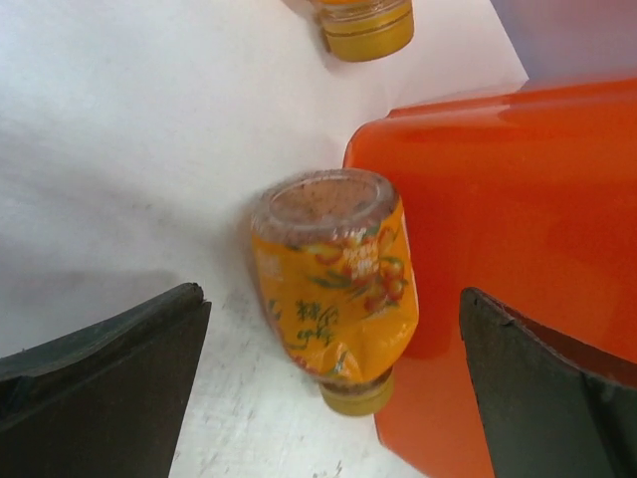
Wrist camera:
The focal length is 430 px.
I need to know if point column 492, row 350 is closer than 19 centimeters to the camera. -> Yes.
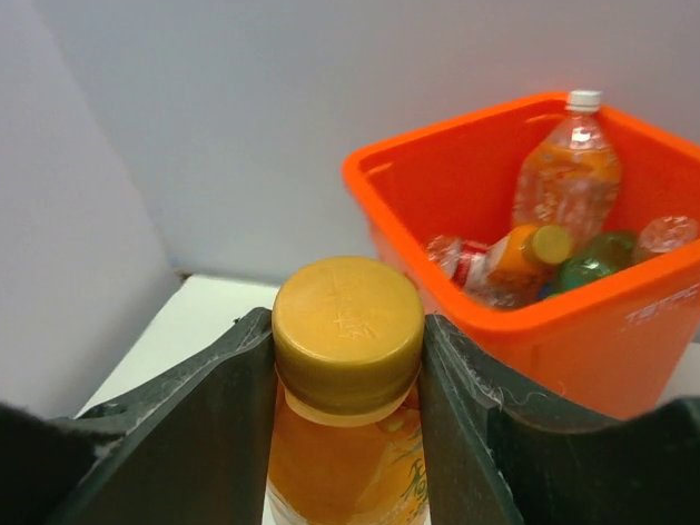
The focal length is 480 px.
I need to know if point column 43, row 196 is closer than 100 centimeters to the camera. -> Yes.
